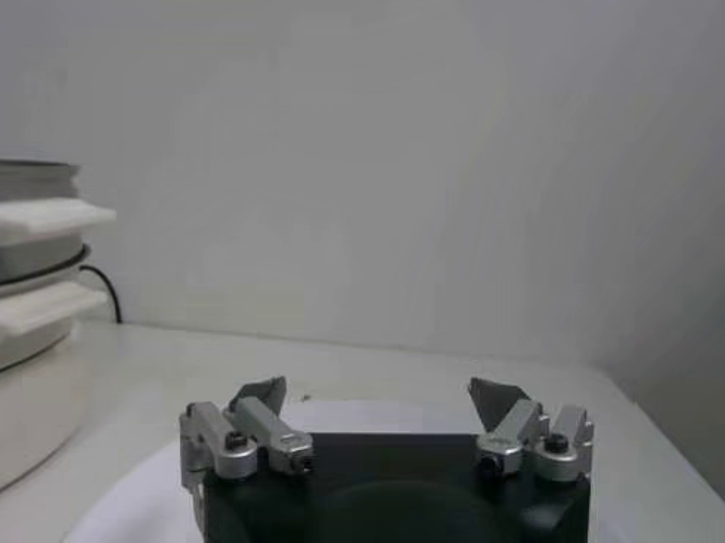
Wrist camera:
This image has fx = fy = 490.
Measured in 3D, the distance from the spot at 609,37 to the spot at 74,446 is 64.0cm.
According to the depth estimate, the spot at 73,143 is 63.4cm from the camera.
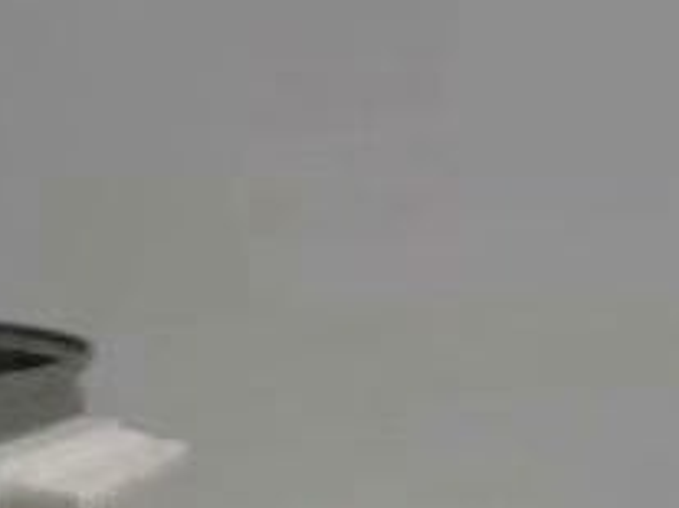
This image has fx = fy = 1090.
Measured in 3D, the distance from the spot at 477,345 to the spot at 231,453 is 16.6cm.
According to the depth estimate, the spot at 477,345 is 63.2cm from the camera.
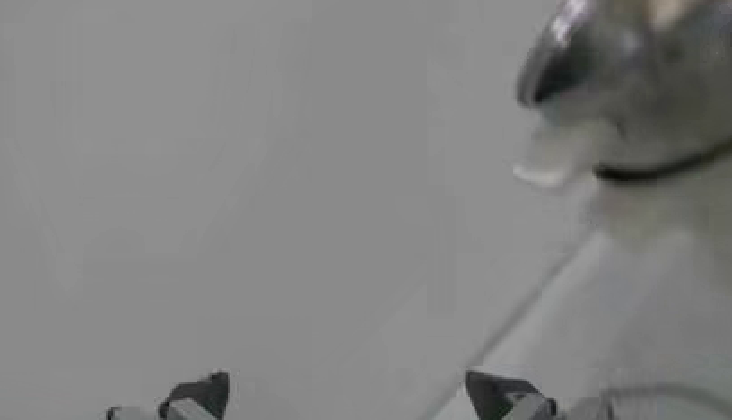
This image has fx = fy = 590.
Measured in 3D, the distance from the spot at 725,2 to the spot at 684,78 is 3.6cm.
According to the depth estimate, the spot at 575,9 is 48.4cm from the camera.
